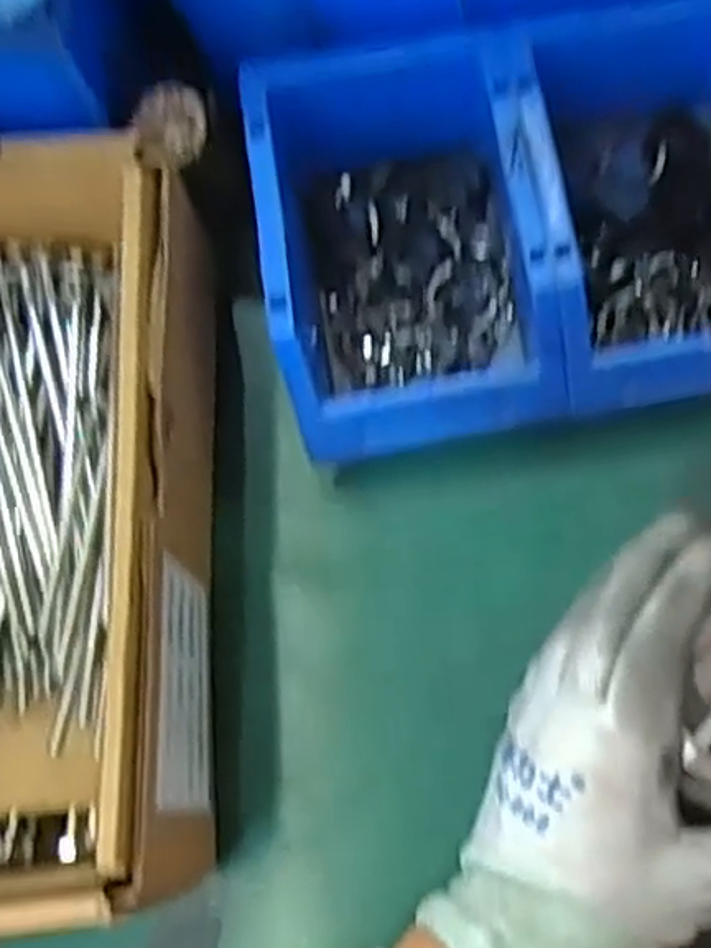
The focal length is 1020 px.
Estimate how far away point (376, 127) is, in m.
0.384
